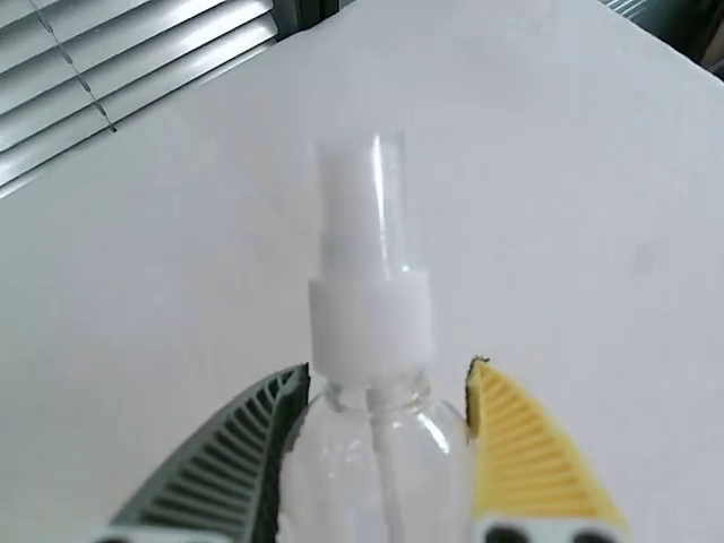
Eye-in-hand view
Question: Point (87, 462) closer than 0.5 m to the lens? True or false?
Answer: True.

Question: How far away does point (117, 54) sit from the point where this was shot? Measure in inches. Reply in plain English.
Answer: The camera sees point (117, 54) at a depth of 14.5 in.

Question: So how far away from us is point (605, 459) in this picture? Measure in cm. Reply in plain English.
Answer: Point (605, 459) appears at a camera distance of 26.5 cm.

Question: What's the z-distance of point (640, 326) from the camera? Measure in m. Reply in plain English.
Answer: Point (640, 326) is at a depth of 0.293 m.

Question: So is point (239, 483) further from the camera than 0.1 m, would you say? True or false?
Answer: False.

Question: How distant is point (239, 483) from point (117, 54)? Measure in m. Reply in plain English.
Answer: A straight line from point (117, 54) to point (239, 483) would be 0.376 m long.

